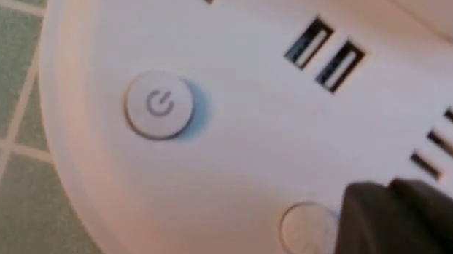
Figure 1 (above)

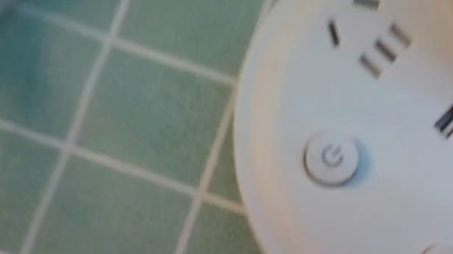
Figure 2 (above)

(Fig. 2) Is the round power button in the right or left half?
Right

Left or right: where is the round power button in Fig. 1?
Left

